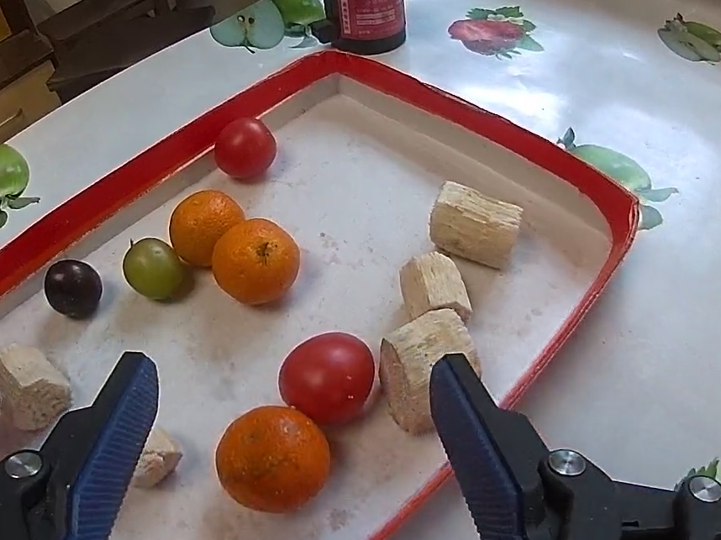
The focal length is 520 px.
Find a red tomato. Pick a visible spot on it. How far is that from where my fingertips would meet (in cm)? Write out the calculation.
Where the fingertips would meet: at (295, 369), depth: about 12.9 cm
Red tomato: at (326, 378), depth: about 16.7 cm
Forward = object depth - fingertip depth = 16.7 - 12.9 = 3.8 cm
Right of the fingertips: about 1.1 cm
Down from the fingertips: about 1.4 cm
Total distance = sqrt(forward^2 + right^2 + down^2) = sqrt(3.8^2 + 1.1^2 + 1.4^2) = 4.2 cm
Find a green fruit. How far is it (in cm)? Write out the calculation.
Position in the image: (153, 269)
Edge pixels: (128, 251), (182, 287)
Span in pixels = sqrt((182 - 128)^2 + (287 - 251)^2) = 65 px
Physical span: about 2.9 cm
Distance from the camera = focal length * physical span / span in pixels = 520 * 2.9 / 65 = 23.2 cm
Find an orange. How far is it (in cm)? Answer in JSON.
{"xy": [275, 458], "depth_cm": 14.5}
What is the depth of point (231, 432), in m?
0.16
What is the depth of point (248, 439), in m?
0.15
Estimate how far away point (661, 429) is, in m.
0.15
